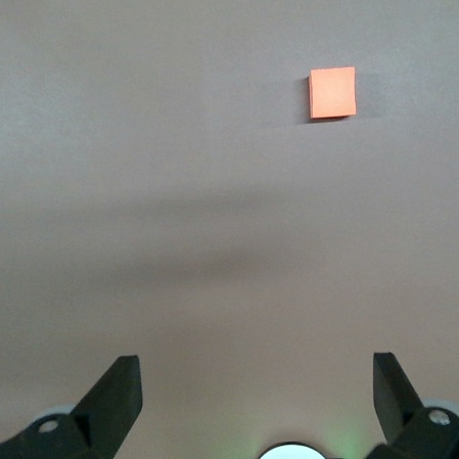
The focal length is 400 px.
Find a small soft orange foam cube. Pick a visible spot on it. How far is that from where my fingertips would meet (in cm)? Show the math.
Where the fingertips would meet: at (257, 359), depth ≈ 16.4 cm
Small soft orange foam cube: at (332, 86), depth ≈ 54.3 cm
Ahead = object depth - fingertip depth = 54.3 - 16.4 = 37.9 cm
Right of the fingertips ≈ 7.8 cm
Down from the fingertips ≈ -23.7 cm
Total distance = √(ahead² + right² + down²) = √(37.9² + 7.8² + (-23.7)²) = 45.4 cm
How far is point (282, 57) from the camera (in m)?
0.576
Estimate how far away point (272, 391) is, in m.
0.685
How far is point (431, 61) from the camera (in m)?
0.573
